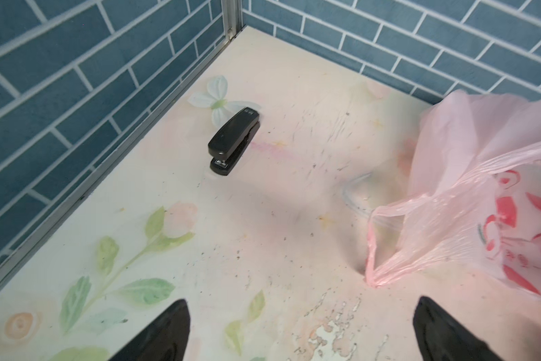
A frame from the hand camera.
Looking at this picture, how long is the black stapler seen at (x=228, y=144)?

104 mm

Which lies at a shorter distance from the camera: the black stapler seen at (x=228, y=144) or the pink plastic bag?

the pink plastic bag

